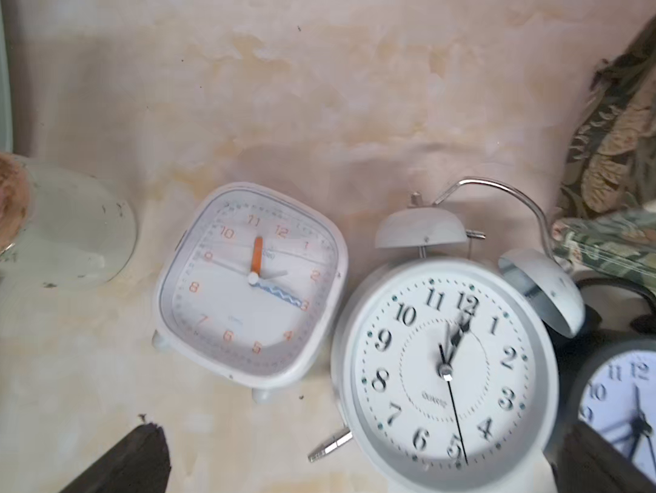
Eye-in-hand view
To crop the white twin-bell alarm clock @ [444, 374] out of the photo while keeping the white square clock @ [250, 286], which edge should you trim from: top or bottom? bottom
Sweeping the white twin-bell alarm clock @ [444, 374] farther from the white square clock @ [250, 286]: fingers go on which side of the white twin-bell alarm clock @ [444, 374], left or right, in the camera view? left
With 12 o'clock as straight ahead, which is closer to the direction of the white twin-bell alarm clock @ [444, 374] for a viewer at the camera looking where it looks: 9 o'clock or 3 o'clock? 3 o'clock
